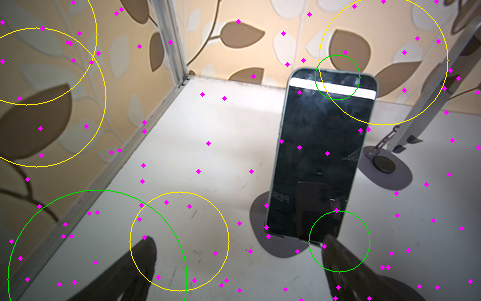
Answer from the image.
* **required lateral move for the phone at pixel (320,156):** Right
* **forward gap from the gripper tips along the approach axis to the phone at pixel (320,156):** 7 centimetres
